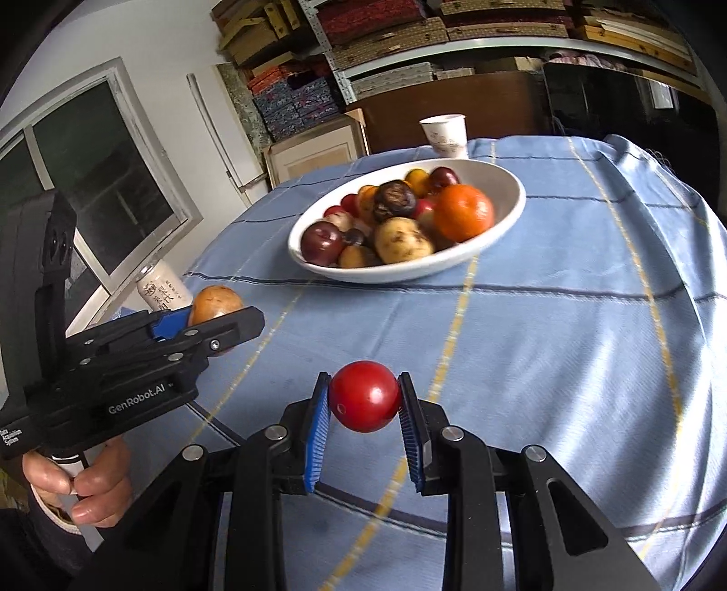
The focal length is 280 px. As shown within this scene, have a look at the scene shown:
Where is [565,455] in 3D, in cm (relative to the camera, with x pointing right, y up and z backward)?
(10.1, -7.3, -10.0)

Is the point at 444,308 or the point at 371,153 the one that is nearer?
the point at 444,308

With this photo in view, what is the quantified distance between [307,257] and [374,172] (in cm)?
21.8

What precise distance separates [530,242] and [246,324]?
23.7cm

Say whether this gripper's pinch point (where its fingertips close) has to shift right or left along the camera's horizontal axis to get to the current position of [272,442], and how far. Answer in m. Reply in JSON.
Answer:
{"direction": "left", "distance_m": 0.029}

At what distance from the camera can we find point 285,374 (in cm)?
20.6

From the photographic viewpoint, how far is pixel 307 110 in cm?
125.0

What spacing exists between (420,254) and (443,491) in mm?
159

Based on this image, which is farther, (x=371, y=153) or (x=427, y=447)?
(x=371, y=153)

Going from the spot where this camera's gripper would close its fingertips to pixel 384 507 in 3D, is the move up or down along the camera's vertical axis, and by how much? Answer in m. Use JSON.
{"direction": "down", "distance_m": 0.064}

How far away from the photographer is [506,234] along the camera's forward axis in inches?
9.26

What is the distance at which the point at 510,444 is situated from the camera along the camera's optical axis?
118 millimetres

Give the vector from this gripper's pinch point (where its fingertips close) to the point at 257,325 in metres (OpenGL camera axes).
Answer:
(-0.065, 0.028, -0.028)

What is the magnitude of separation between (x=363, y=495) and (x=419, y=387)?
0.072 meters

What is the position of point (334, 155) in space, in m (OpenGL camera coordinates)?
(-0.155, 0.776, -1.247)

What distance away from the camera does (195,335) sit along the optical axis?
117mm

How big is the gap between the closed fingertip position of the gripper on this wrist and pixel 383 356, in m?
0.060

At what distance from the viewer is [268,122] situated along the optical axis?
137.2 centimetres

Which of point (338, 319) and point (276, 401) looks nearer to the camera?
point (276, 401)

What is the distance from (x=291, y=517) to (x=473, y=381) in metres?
0.134

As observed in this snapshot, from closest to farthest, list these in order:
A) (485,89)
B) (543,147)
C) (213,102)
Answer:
(543,147) → (485,89) → (213,102)

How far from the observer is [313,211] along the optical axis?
0.342m

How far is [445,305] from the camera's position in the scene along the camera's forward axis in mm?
201

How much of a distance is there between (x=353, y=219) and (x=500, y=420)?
0.780 ft

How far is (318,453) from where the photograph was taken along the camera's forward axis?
8.0 cm

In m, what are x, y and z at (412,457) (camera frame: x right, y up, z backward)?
(0.015, -0.046, -0.079)

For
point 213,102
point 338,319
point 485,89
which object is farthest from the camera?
point 213,102
